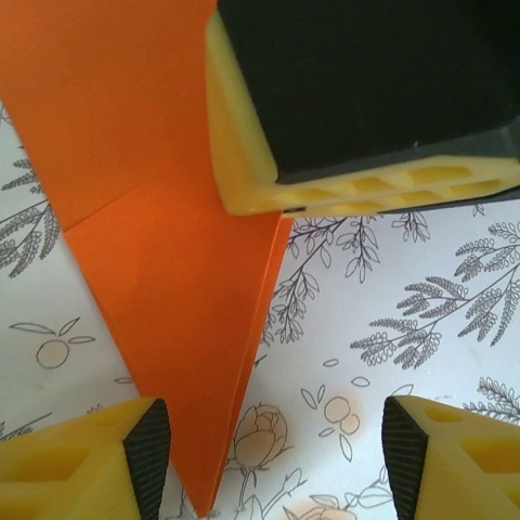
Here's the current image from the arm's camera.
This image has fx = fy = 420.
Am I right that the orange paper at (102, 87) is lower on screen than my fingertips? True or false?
False
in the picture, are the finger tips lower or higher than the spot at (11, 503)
Higher
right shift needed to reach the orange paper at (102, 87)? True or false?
False
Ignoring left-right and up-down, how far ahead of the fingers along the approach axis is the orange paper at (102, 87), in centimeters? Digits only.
7.4
